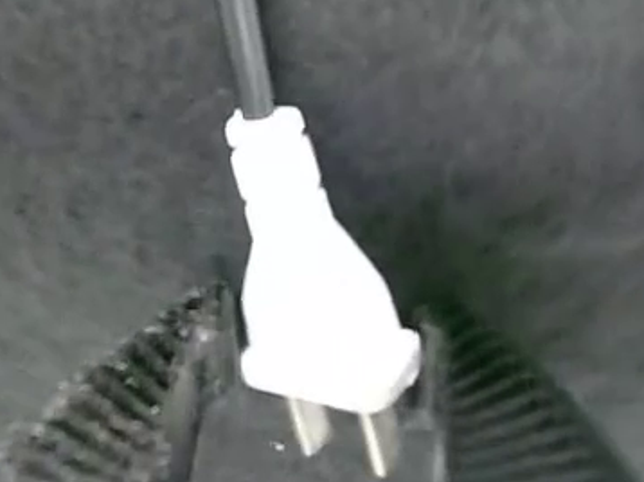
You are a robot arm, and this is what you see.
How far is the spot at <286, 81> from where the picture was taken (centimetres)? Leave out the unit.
10.6
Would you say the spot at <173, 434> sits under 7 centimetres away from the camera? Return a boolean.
False
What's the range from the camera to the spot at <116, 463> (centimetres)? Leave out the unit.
9.3
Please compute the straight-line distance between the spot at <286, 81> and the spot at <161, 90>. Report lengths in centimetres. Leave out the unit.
1.8
